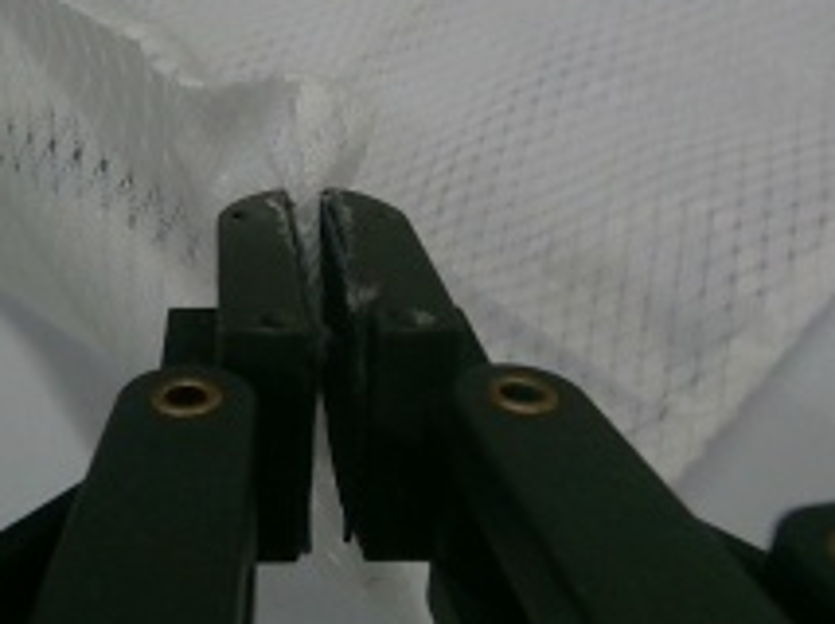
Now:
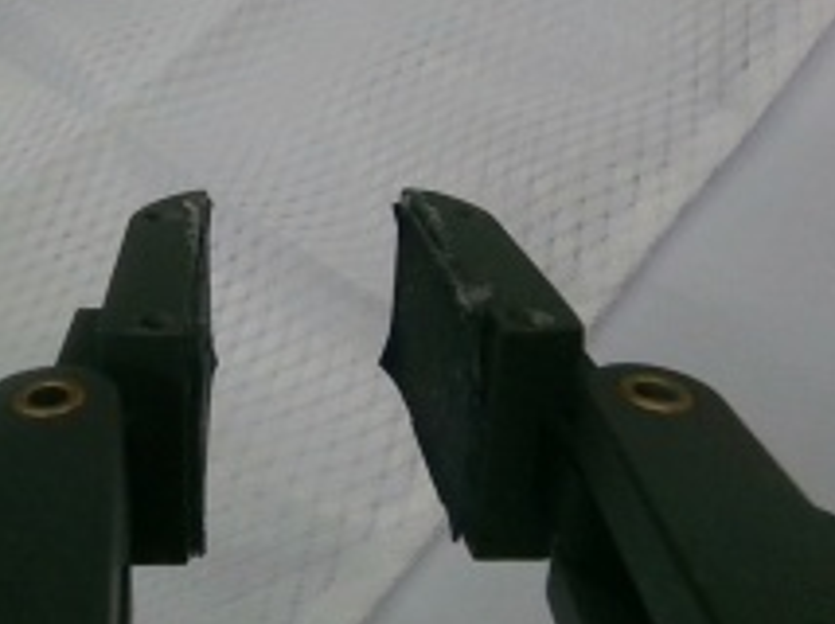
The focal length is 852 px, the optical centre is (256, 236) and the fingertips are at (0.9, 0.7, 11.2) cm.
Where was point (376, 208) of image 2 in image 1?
[544, 233]
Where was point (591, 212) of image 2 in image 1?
[775, 251]
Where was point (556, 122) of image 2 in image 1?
[732, 156]
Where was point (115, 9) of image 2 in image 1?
[255, 11]
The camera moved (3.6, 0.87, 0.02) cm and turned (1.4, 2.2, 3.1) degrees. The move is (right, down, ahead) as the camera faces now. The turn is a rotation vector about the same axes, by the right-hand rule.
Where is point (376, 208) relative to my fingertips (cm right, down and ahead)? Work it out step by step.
Same point in image 1: (544, 233)
Lens distortion: small
Corrected for the turn = (544, 233) rotated by (-1.4, -2.2, -3.1) degrees = (508, 239)
Shift in x = 508 - 376 = 132 px
Pixels from centre = 508 - 256 = 252 px
Depth = (focal length × move right - pixels from centre × move ahead) / shift = (852 × 3.6 - 252 × 0.02) / 132 = (3067.2 - 5.04) / 132 = 3062.16 / 132 = 23.2 cm
Right of the camera = (x - centre x) × depth / focal length = (376 - 256) × 23.2 / 852 = 3.3 cm
Down from the camera = (y - centre y) × depth / focal length = (208 - 236) × 23.2 / 852 = -0.8 cm
From the fingertips = (right, down, depth) - fingertips = (3.3, -0.8, 23.2) - (0.9, 0.7, 11.2) = (2.4, -1.5, 12.0) cm
Between the fingers? no
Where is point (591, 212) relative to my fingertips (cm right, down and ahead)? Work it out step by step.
Same point in image 1: (775, 251)
Lens distortion: small
Corrected for the turn = (775, 251) rotated by (-1.4, -2.2, -3.1) degrees = (732, 245)
Shift in x = 732 - 591 = 141 px
Pixels from centre = 732 - 256 = 476 px
Depth = (focal length × move right - pixels from centre × move ahead) / shift = (852 × 3.6 - 476 × 0.02) / 141 = (3067.2 - 9.52) / 141 = 3057.68 / 141 = 21.7 cm
Right of the camera = (x - centre x) × depth / focal length = (591 - 256) × 21.7 / 852 = 8.5 cm
Down from the camera = (y - centre y) × depth / focal length = (212 - 236) × 21.7 / 852 = -0.6 cm
From the fingertips = (right, down, depth) - fingertips = (8.5, -0.6, 21.7) - (0.9, 0.7, 11.2) = (7.6, -1.3, 10.5) cm
Between the fingers? no
